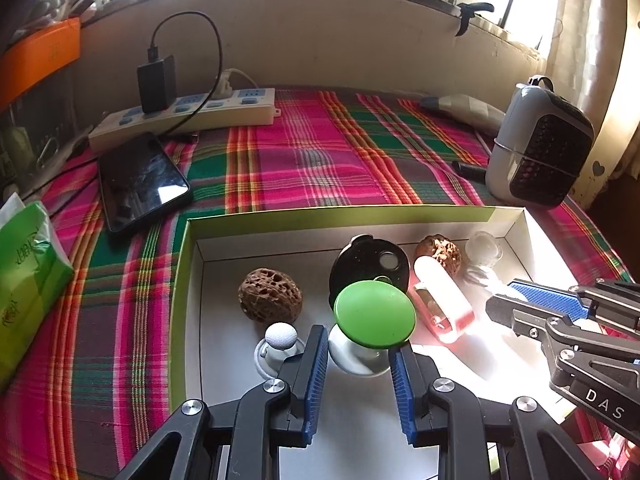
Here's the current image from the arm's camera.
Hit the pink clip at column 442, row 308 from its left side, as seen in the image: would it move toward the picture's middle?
No

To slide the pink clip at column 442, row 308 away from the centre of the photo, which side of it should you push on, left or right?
Left

